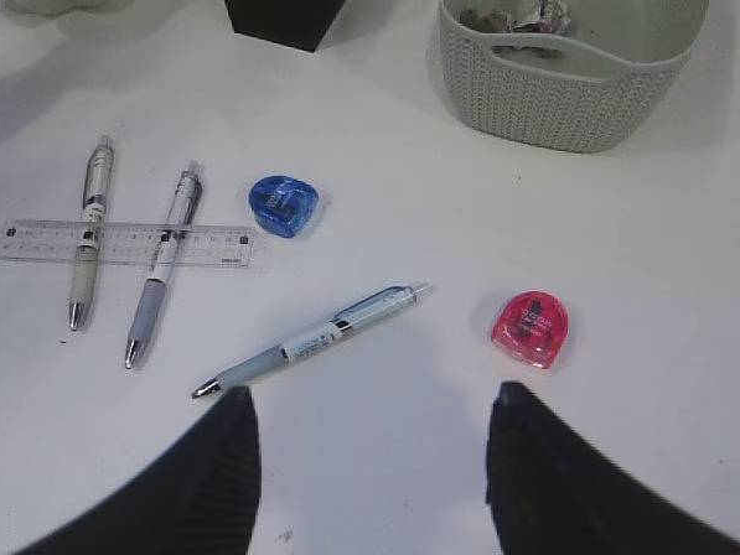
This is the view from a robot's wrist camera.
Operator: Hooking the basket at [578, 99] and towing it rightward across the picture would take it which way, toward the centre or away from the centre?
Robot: away from the centre
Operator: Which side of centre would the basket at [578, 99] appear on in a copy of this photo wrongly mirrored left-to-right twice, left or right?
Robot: right
